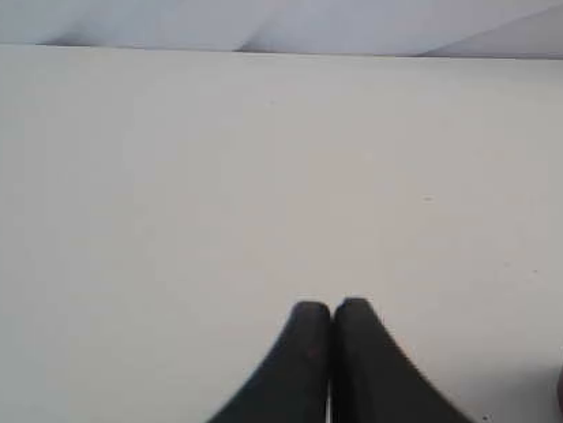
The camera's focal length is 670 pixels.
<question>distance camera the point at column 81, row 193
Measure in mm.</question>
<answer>497 mm.</answer>
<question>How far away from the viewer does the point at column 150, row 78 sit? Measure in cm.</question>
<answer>67.9 cm.</answer>
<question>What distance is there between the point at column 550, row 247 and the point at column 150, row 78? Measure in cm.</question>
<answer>42.2 cm.</answer>
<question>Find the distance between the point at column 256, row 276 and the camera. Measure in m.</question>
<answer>0.413 m.</answer>
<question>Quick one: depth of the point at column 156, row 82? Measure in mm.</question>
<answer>673 mm.</answer>
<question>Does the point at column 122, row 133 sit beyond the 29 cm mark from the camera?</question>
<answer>Yes.</answer>
